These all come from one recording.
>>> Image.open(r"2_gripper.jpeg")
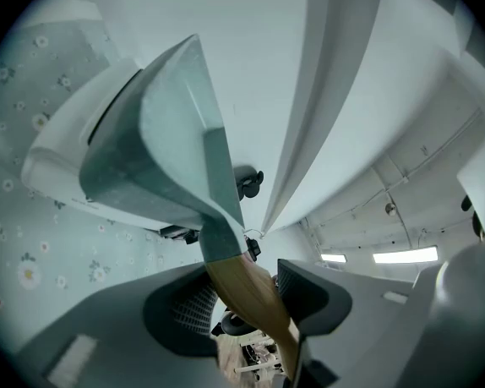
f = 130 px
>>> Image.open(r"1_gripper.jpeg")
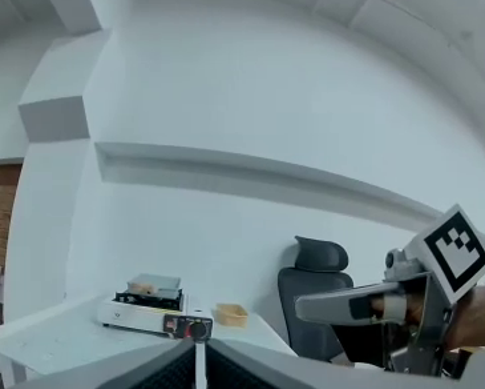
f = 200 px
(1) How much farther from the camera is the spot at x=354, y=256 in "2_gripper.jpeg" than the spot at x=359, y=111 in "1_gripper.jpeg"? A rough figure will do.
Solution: 4 feet
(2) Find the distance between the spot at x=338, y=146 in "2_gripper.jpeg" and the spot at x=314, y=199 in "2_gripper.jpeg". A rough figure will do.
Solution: 5 feet
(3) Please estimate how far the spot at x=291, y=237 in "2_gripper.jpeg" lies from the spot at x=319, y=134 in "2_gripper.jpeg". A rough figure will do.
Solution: 14 feet
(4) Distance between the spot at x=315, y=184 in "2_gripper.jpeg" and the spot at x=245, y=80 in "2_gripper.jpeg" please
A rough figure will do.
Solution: 4 feet
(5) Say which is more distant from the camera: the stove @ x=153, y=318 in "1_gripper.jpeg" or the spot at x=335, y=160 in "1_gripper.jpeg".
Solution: the spot at x=335, y=160 in "1_gripper.jpeg"
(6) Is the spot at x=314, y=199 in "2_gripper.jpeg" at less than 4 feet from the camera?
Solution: nope
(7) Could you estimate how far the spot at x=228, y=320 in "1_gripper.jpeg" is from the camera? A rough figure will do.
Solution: 2 feet
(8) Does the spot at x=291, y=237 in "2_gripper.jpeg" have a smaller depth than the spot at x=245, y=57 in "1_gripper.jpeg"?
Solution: nope
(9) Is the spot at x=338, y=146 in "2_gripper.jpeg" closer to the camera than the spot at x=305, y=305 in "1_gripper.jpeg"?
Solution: nope
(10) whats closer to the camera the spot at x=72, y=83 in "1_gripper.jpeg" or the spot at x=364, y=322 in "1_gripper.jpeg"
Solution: the spot at x=364, y=322 in "1_gripper.jpeg"
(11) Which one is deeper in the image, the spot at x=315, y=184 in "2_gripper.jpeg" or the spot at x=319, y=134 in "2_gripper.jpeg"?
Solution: the spot at x=315, y=184 in "2_gripper.jpeg"
